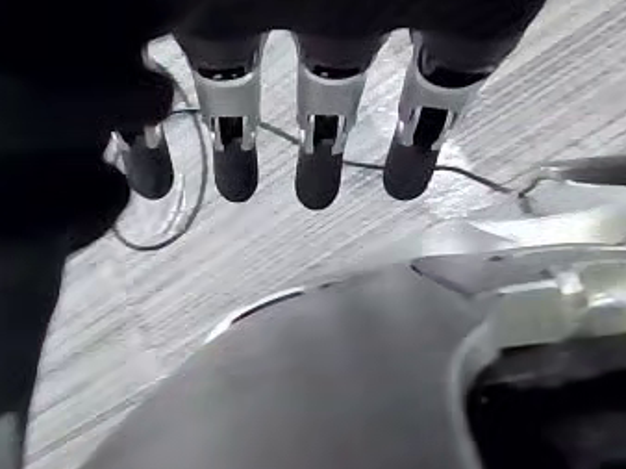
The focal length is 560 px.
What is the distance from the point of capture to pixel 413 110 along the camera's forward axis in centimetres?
14.5

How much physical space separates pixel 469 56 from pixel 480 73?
1.3 centimetres

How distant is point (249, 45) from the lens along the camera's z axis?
12.1 cm

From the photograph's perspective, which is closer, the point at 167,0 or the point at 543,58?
the point at 167,0

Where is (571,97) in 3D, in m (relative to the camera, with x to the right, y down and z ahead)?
(0.250, -0.133, 0.612)

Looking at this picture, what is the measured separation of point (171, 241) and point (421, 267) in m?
0.587

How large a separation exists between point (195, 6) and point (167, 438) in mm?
75

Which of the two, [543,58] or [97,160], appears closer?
[97,160]

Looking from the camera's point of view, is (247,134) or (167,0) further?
(247,134)

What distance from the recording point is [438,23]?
9.3 centimetres

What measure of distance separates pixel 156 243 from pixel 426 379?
649 millimetres

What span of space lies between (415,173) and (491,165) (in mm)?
481

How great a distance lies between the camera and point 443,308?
137 mm

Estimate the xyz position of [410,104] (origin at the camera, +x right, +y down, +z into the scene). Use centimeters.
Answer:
(2.3, -3.1, 14.5)

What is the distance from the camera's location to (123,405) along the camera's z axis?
707 millimetres

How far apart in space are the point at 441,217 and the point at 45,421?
59.6 cm

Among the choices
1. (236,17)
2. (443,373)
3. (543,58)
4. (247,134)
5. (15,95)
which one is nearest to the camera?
(15,95)

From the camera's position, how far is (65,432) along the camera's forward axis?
0.723 m

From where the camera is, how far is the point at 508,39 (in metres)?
0.106

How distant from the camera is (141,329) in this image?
710 millimetres

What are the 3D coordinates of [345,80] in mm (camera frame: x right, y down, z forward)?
(7, -36, 139)

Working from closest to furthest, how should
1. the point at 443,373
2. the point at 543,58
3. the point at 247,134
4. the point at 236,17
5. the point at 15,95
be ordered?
the point at 15,95 → the point at 236,17 → the point at 443,373 → the point at 247,134 → the point at 543,58

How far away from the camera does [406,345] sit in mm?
122
